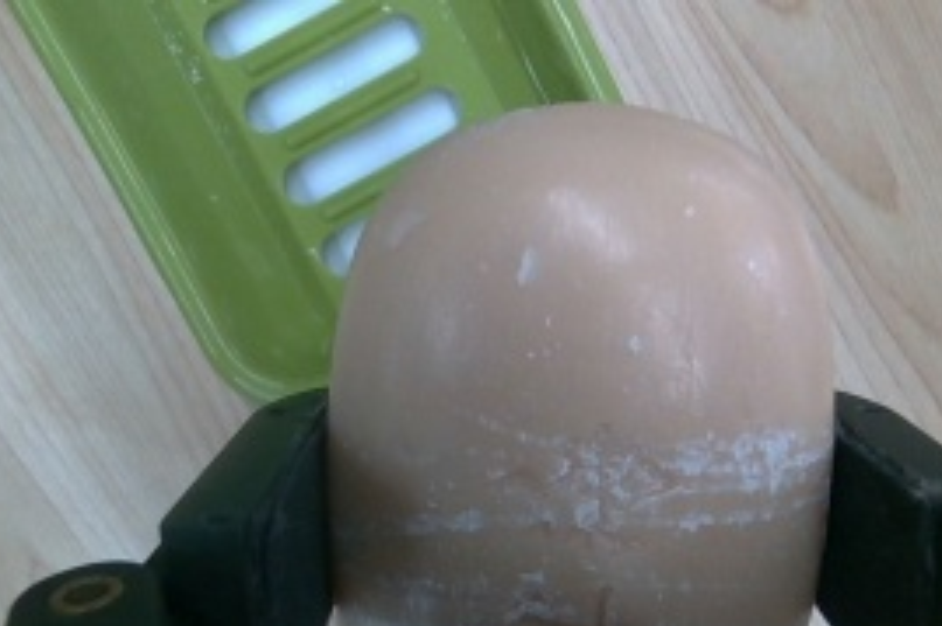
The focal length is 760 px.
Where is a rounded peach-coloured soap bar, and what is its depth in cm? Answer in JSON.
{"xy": [583, 379], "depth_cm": 7.5}
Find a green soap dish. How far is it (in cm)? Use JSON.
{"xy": [260, 106], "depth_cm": 16.7}
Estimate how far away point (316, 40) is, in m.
0.166
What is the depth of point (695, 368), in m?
0.075
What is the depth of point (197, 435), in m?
0.181
